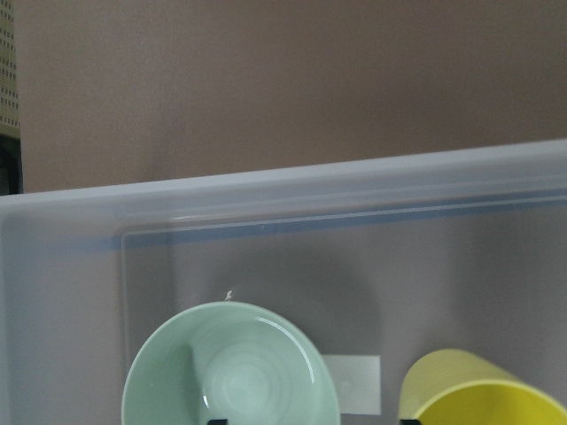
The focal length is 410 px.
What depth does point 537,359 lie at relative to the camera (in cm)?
26.4

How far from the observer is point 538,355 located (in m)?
0.26

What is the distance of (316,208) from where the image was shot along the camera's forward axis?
0.942ft

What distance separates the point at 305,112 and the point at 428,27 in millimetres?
104

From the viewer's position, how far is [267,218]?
29.1 centimetres

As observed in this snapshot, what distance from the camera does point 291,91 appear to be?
301 mm

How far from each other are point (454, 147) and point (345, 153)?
0.07 metres

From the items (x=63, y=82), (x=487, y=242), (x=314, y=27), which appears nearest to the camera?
(x=487, y=242)

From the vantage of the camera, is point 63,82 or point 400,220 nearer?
point 400,220

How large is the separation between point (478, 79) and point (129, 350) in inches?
12.25

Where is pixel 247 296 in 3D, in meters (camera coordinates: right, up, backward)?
(-0.025, -0.057, -0.288)

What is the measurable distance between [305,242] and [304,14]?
6.60 inches

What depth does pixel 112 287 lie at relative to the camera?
0.992 ft

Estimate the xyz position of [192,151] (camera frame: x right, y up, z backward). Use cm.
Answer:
(-6.8, 4.7, -30.5)

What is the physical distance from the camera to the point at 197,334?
0.899ft

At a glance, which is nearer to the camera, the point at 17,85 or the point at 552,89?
the point at 552,89

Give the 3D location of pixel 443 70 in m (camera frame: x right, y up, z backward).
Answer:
(0.111, 0.101, -0.287)

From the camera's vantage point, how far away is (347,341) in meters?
0.28

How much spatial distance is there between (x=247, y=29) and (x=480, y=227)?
0.718 ft

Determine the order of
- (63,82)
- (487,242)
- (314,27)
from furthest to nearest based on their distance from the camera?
(63,82) > (314,27) > (487,242)

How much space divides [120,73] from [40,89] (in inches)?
2.70

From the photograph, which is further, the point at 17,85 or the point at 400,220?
the point at 17,85

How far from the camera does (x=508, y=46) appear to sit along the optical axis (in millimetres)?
283
